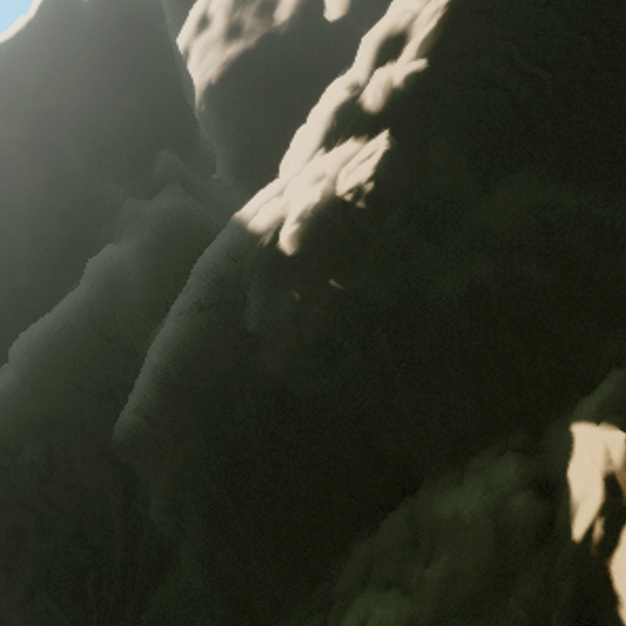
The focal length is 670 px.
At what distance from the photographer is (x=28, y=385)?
83.9ft

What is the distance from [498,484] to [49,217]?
114 feet

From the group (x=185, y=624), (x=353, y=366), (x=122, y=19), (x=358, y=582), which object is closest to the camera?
(x=358, y=582)

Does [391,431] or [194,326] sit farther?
[194,326]

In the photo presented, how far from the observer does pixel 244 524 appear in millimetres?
21806

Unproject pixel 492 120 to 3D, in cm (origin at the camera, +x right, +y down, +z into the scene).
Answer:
(555, -620, 2318)

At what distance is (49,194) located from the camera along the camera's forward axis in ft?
138

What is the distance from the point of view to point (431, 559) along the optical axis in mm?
17195

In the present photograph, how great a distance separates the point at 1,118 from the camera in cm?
4177

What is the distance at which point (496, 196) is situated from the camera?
21.9 metres

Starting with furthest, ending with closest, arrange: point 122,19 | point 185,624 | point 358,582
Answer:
point 122,19
point 185,624
point 358,582

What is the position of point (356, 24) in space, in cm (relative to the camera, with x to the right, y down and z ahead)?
(397, -3090, 7436)

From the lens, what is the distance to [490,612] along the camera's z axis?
49.7ft

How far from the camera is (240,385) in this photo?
22.1 m

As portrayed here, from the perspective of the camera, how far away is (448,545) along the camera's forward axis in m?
16.8

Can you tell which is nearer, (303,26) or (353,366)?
(353,366)

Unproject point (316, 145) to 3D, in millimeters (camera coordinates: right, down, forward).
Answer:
(-73, -5891, 24213)

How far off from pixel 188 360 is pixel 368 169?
27.6ft

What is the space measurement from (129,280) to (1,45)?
24396 mm

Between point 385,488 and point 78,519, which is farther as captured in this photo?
point 78,519

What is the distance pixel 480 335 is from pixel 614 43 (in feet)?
31.8

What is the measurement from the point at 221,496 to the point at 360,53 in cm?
1569

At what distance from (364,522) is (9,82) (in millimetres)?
37347
